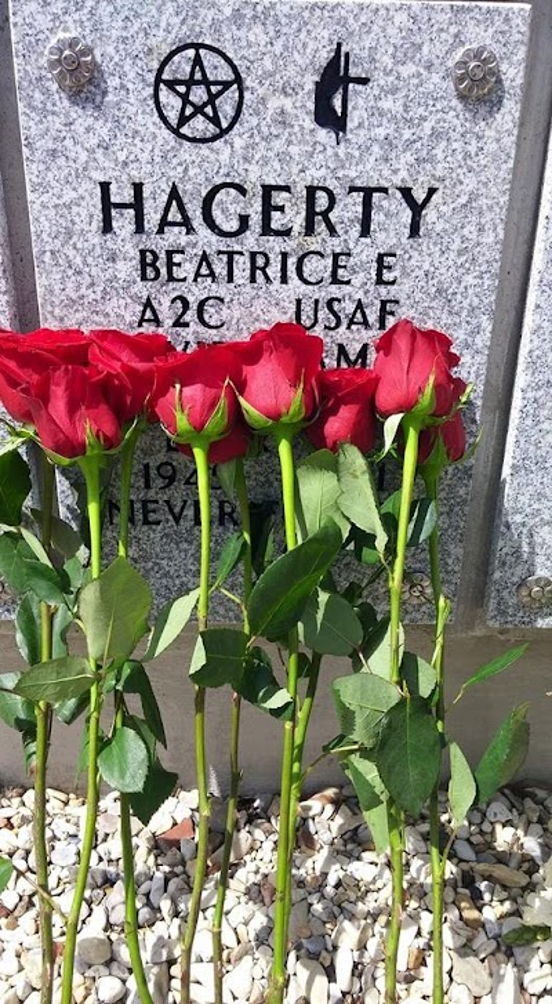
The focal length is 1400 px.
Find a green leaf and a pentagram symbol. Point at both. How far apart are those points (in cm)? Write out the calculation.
Green leaf: at (291, 583), depth ≈ 69.9 cm
Pentagram symbol: at (198, 93), depth ≈ 76.5 cm
Difference across the image ≈ 26.9 cm
Depth difference = 76.5 − 69.9 = 6.6 cm
Distance = √(difference across the image² + depth difference²) = √(26.9² + 6.6²) = 27.7 cm
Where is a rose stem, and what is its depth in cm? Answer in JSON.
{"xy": [297, 763], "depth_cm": 75.9}
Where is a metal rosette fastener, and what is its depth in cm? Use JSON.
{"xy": [71, 62], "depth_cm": 75.3}
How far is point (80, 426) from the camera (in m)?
0.71
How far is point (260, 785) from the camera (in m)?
1.04
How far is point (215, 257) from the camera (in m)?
0.80
